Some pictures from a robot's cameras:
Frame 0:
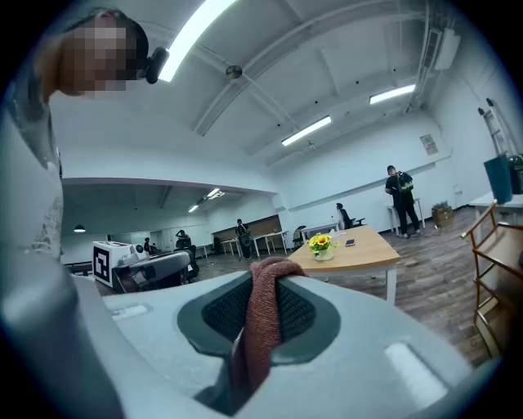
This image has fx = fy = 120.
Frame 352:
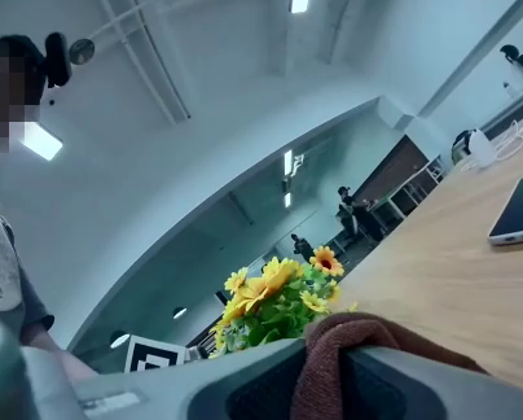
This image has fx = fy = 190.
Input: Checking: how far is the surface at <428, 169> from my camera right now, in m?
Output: Approximately 2.4 meters
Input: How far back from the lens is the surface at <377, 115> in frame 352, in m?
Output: Approximately 3.2 meters
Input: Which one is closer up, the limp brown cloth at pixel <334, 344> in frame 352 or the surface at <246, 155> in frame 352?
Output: The limp brown cloth at pixel <334, 344> in frame 352
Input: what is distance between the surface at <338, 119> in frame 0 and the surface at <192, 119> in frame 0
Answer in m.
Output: Approximately 3.6 meters
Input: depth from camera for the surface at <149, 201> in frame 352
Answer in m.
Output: Approximately 2.6 meters
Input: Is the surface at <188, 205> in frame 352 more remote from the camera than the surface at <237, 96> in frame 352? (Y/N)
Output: N
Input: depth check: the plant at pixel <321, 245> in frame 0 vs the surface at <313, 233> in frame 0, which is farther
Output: The surface at <313, 233> in frame 0
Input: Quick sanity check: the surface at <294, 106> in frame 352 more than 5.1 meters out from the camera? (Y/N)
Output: N
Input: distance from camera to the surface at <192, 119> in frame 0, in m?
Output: Approximately 2.1 meters
